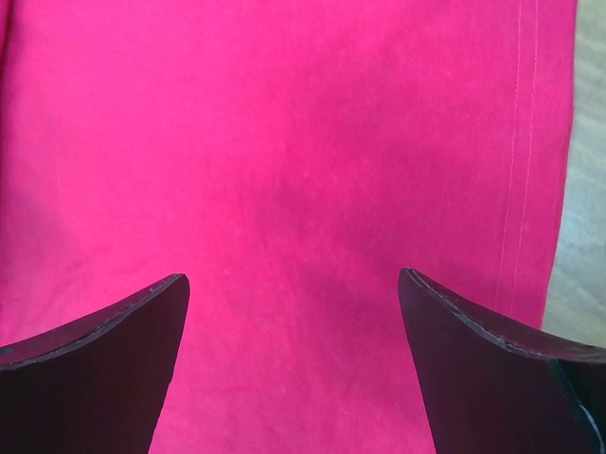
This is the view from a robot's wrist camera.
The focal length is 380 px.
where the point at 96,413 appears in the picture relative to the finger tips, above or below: below
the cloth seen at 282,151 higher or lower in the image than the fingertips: higher
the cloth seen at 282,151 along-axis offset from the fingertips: 0.093 meters
